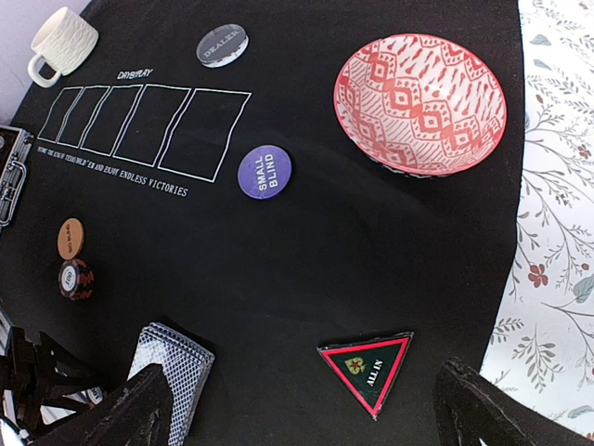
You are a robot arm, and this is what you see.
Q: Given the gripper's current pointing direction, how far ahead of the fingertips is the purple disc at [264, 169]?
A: 18.8 cm
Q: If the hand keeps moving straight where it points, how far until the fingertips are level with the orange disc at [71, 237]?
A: 19.9 cm
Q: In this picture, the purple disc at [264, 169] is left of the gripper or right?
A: left
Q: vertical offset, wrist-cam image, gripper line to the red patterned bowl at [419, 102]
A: 7.5 cm up
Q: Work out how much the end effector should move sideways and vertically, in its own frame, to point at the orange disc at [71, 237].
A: 26.0 cm left / 5.6 cm down
